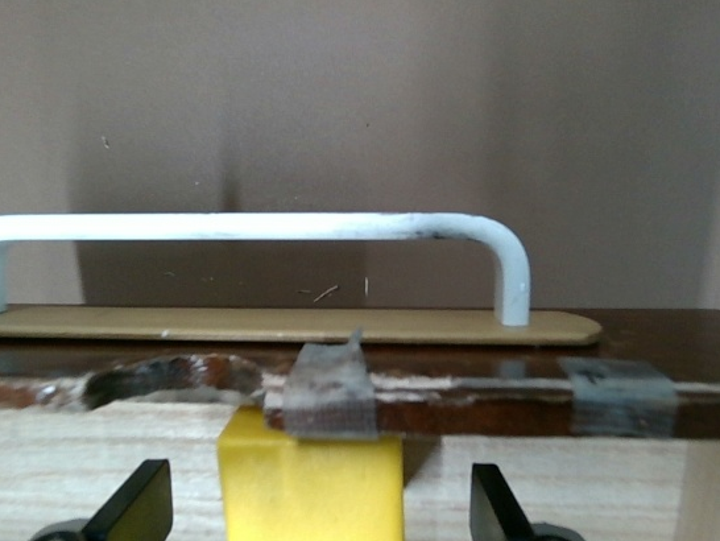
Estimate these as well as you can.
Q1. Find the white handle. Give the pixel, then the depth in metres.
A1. (x=239, y=227), 0.14m

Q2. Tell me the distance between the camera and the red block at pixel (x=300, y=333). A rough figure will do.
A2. I don't see a red block.

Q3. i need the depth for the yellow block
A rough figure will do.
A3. 0.13m.

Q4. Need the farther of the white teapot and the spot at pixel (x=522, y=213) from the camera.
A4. I can't answer that: there isn't a white teapot in the photo.

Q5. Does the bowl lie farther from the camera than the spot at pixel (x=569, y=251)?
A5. I don't see a bowl.

